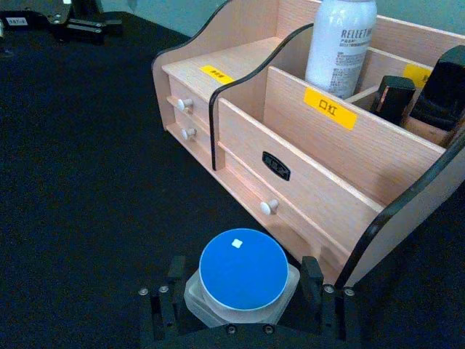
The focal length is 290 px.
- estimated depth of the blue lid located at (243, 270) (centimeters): 16.7
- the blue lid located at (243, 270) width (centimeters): 5.1
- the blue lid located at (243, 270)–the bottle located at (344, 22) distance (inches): 7.3
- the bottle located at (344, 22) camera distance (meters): 0.202
